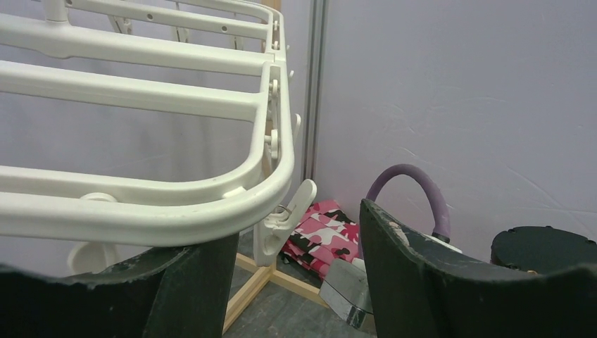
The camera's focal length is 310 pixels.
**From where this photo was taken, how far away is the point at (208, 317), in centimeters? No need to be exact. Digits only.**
10

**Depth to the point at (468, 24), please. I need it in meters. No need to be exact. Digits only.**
0.49

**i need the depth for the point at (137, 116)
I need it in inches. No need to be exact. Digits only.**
20

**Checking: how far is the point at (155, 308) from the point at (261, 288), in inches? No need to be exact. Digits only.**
22

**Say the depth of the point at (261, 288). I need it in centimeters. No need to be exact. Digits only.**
59

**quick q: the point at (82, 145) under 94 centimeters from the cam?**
Yes.

